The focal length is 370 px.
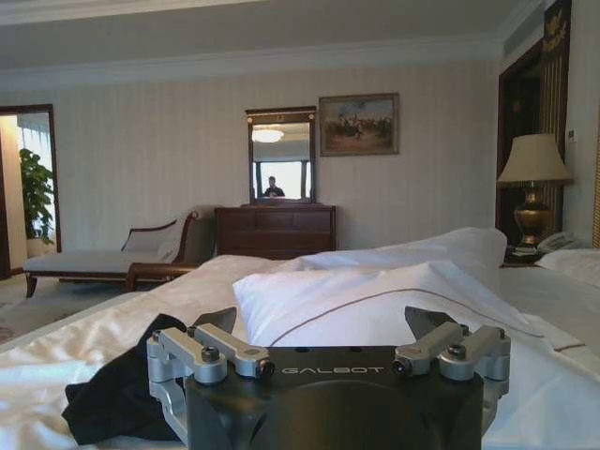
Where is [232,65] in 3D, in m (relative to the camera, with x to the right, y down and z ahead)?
(-0.720, -1.719, 3.851)

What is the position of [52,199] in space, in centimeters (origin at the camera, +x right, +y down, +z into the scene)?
(-303.3, -36.6, 446.9)

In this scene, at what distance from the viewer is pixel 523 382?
308 mm

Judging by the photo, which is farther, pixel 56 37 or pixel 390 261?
pixel 56 37

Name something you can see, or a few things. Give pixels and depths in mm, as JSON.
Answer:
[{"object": "shirt", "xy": [116, 398], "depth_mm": 500}]

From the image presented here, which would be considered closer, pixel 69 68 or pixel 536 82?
pixel 536 82

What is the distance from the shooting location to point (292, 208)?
3.396 m

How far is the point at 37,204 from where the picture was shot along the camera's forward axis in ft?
16.363

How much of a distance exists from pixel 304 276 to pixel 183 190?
145.60 inches

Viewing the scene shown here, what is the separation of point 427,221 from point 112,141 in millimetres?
3514

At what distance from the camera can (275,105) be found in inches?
150.40

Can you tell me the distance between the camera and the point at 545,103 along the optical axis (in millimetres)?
2591

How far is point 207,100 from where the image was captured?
3.921m

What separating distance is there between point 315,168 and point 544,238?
7.026 ft

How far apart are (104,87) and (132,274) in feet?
9.756

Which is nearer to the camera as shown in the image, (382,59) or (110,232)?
(382,59)

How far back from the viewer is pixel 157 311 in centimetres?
101.5

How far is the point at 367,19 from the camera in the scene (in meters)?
3.138
